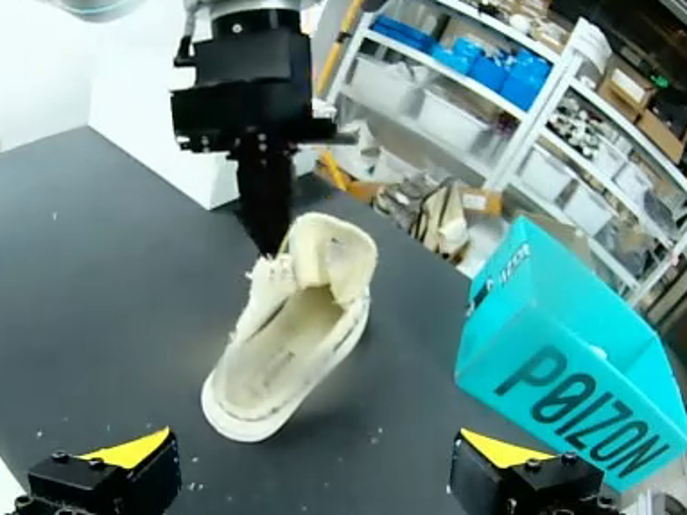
Query: how wide is the shoe, more than 7 centimeters? Answer yes or no.
Result: yes
Query: how long is the thing, the shoe
Result: Physically, the shoe is about 21.8 centimeters in length.
Query: What is the distance between the camera and the shoe?
Result: Measured from the camera, the shoe is 36.8 centimeters away.
